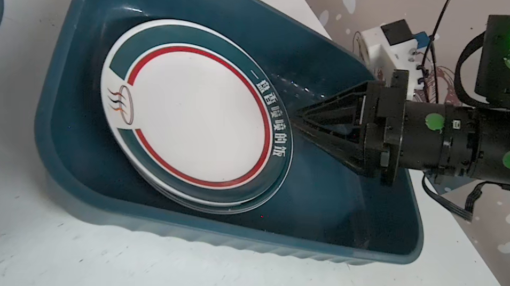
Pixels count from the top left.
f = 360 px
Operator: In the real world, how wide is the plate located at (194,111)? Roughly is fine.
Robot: Approximately 7 inches.
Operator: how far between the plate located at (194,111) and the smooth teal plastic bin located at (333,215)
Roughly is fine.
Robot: It comes to 7 inches.
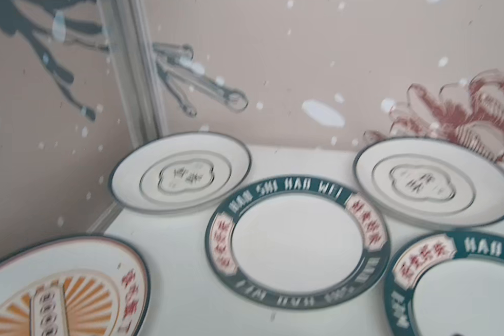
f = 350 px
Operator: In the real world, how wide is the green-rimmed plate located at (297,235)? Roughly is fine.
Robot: Approximately 7 inches.
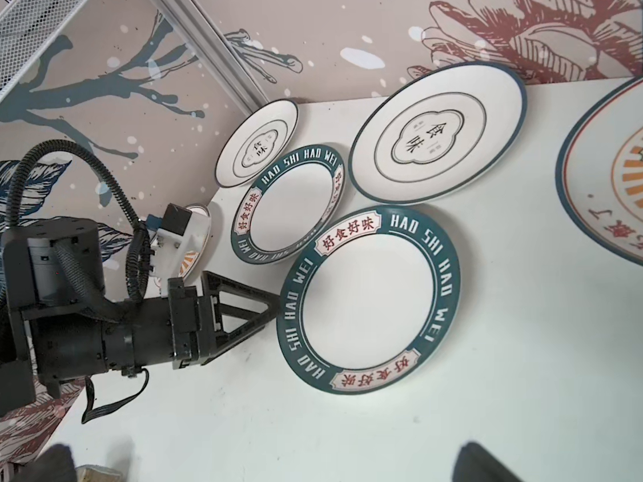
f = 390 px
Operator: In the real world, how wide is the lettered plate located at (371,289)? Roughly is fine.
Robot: Approximately 7 inches.
